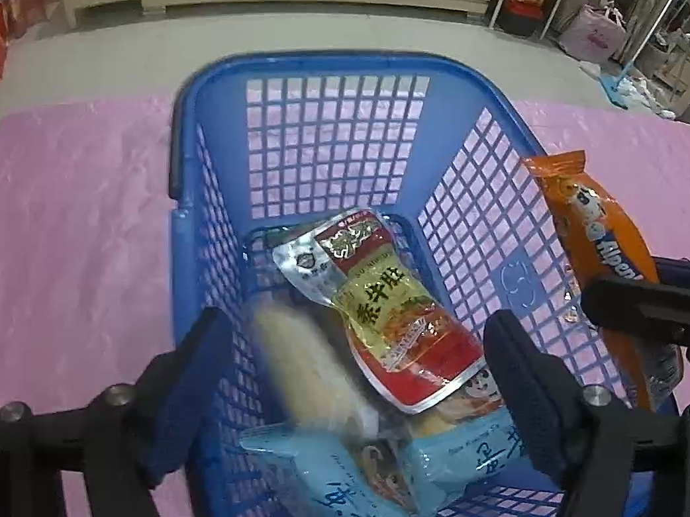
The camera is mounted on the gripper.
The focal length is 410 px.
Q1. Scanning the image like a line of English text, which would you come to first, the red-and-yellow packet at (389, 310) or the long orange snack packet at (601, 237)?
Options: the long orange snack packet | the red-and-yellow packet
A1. the red-and-yellow packet

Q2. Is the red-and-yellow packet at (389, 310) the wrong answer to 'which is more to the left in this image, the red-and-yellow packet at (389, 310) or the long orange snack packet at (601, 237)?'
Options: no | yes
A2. no

